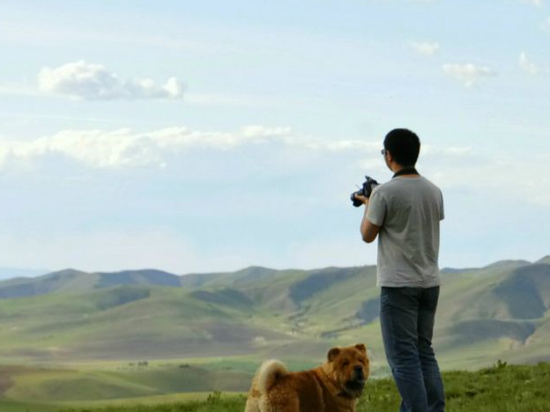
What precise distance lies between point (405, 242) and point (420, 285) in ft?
1.78

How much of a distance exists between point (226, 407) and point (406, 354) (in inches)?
345

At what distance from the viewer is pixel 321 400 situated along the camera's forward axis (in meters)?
12.1

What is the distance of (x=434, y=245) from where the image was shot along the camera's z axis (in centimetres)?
1308

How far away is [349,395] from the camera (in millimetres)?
12290

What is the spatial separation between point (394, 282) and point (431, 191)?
3.68ft

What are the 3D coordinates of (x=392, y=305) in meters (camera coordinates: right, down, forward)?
(1.35, 1.15, 13.05)

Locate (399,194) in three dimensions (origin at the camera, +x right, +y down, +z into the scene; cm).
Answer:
(140, -12, 1284)

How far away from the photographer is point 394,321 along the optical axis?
1304cm

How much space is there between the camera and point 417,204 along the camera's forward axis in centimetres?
1286

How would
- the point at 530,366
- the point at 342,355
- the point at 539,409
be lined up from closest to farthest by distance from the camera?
the point at 342,355
the point at 539,409
the point at 530,366

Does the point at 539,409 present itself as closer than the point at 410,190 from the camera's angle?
No

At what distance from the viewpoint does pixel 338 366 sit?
481 inches

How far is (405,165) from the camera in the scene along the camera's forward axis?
43.1ft

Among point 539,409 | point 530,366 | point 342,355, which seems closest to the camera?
point 342,355

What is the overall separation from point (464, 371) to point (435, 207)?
39.4ft

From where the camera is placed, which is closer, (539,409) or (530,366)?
(539,409)

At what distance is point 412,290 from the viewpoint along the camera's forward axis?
42.7ft

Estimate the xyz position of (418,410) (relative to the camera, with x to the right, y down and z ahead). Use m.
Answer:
(1.69, 2.42, 13.40)

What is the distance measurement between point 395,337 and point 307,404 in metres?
1.59

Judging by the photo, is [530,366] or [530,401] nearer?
[530,401]

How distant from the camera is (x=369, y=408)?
18026 millimetres

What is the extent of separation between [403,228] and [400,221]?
0.09 m
